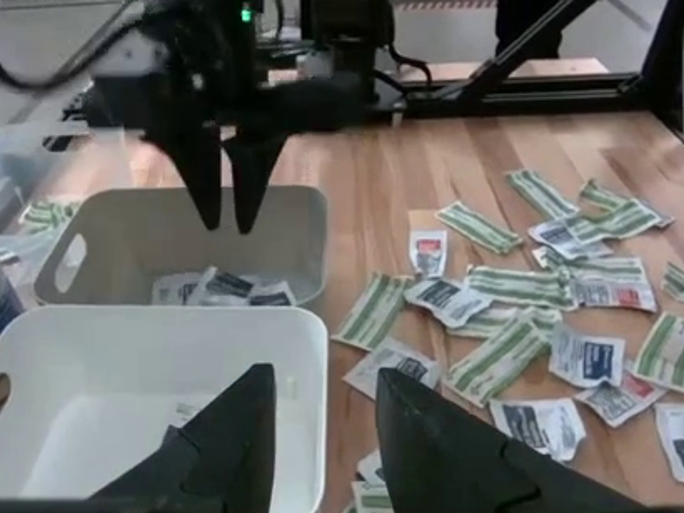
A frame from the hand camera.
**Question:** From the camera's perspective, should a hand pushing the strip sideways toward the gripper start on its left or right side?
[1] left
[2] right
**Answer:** [2] right

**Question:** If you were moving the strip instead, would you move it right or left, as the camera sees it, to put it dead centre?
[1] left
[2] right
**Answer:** [1] left

